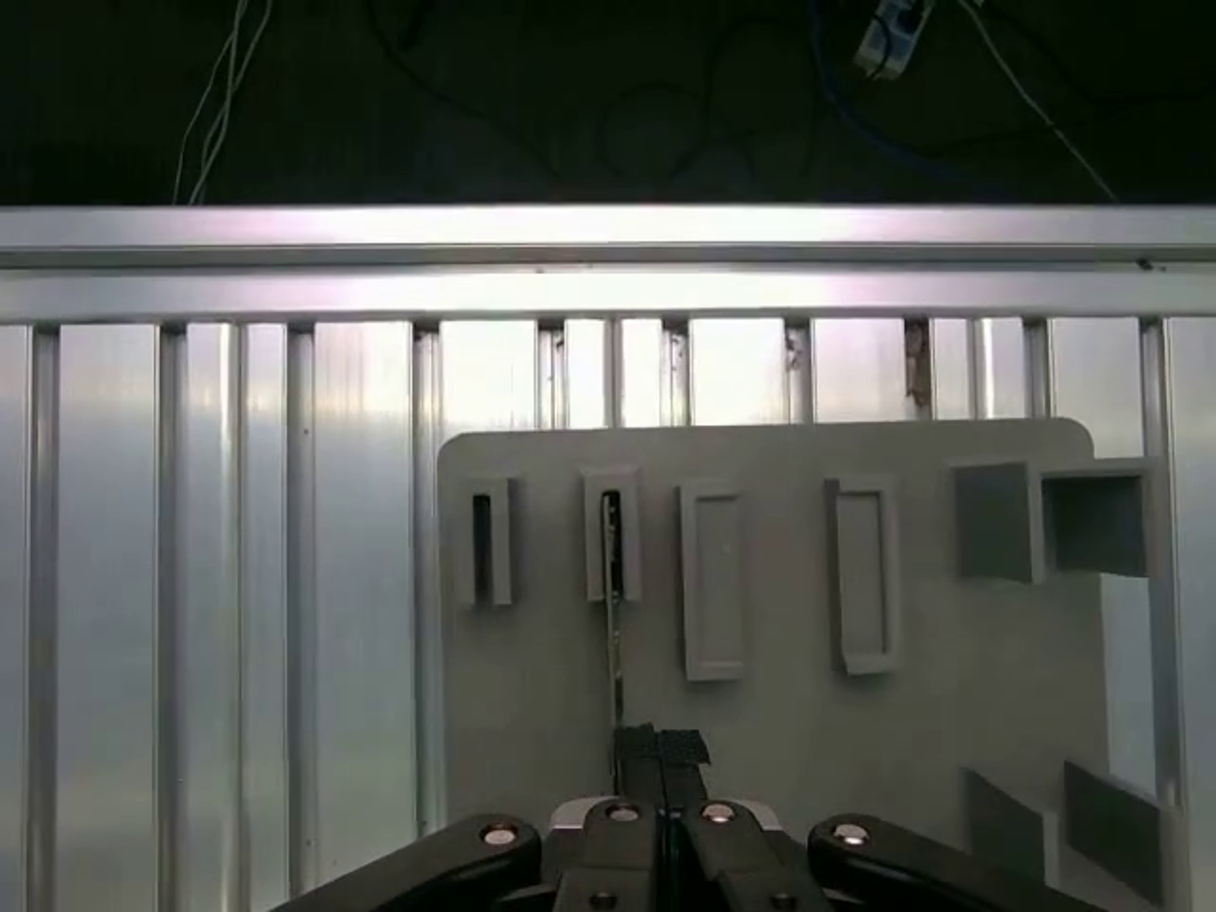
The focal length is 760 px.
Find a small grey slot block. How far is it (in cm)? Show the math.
Pixel: (863, 513)
Opposite edges: (860, 477), (872, 673)
Span in pixels = sqrt((872 - 860)^2 + (673 - 477)^2) = 196 px
True span ≈ 5.8 cm
Depth = focal length * true span / span in pixels = 760 * 5.8 / 196 = 22.5 cm
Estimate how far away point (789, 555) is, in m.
0.232
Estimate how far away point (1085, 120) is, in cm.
111.2
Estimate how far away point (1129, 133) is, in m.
1.114
